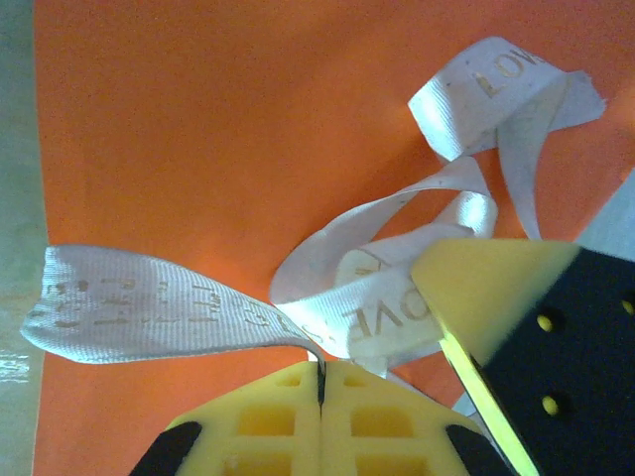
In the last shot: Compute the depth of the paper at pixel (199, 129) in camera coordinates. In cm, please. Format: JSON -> {"estimate_cm": 11.2}
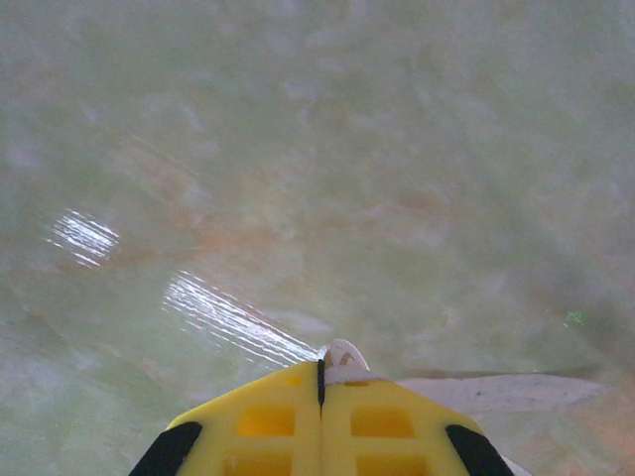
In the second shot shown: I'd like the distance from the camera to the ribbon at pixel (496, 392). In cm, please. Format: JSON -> {"estimate_cm": 18.8}
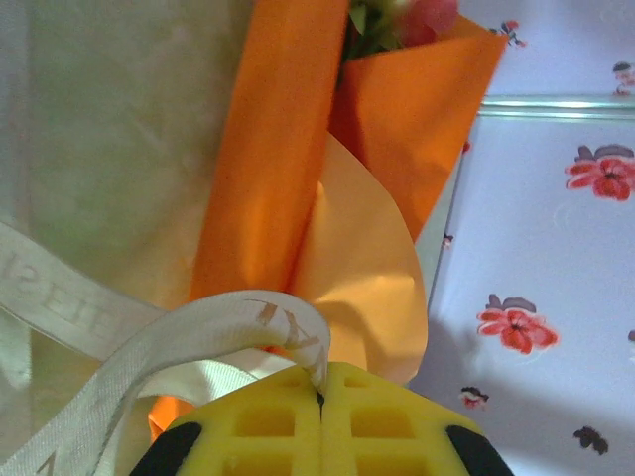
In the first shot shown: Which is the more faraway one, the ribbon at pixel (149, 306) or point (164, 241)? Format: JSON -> {"estimate": "point (164, 241)"}
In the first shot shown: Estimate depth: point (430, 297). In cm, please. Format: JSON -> {"estimate_cm": 10.2}
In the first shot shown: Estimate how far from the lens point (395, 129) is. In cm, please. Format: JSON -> {"estimate_cm": 14.3}
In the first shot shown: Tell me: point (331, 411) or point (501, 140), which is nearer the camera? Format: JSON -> {"estimate": "point (331, 411)"}
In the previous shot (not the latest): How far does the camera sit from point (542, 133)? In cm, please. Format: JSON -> {"estimate_cm": 13.5}
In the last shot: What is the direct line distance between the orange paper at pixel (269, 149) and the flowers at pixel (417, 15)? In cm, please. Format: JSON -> {"estimate_cm": 15.1}
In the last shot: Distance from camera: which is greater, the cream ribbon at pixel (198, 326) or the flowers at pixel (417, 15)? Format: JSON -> {"estimate": "flowers"}
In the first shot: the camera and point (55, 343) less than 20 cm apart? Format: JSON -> {"estimate": true}
